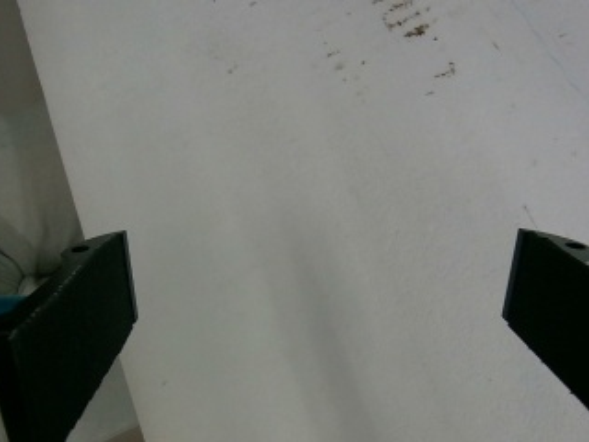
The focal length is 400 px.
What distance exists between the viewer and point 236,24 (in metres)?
0.26

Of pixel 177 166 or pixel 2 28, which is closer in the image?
pixel 177 166

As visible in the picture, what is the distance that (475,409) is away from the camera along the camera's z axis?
0.20 meters

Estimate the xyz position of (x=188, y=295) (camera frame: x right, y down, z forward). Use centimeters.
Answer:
(-6.0, 4.2, 22.2)

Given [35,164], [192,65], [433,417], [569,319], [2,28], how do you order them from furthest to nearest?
1. [2,28]
2. [35,164]
3. [192,65]
4. [433,417]
5. [569,319]

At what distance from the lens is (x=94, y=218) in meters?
0.23

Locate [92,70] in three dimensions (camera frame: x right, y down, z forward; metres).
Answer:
(-0.135, -0.101, 0.261)

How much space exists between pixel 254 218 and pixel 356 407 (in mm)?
114

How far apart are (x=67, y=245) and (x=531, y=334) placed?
436mm

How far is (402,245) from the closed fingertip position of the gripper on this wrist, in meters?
0.12

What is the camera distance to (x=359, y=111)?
24.2cm

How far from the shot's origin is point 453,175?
0.23m

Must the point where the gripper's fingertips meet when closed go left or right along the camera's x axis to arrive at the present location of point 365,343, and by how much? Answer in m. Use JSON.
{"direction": "right", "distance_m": 0.033}

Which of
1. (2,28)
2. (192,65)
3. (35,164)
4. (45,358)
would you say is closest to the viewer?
(45,358)

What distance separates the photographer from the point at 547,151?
23.1cm

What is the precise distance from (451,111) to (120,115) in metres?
0.20

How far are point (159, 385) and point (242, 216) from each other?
10.2 cm

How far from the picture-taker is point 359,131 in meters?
0.24

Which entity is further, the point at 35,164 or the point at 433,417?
the point at 35,164

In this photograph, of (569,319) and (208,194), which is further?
(208,194)

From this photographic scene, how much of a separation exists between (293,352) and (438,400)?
76mm

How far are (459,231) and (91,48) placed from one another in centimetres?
26.3

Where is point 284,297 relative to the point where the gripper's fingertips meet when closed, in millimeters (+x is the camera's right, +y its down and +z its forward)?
(-9, 35, 106)

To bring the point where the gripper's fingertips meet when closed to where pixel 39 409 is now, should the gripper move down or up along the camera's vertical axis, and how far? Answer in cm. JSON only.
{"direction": "down", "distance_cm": 2.2}

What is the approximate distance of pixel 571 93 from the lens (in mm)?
239

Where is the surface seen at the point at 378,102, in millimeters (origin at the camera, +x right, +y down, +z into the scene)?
(50, -72, 243)

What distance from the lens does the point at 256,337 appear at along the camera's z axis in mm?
215
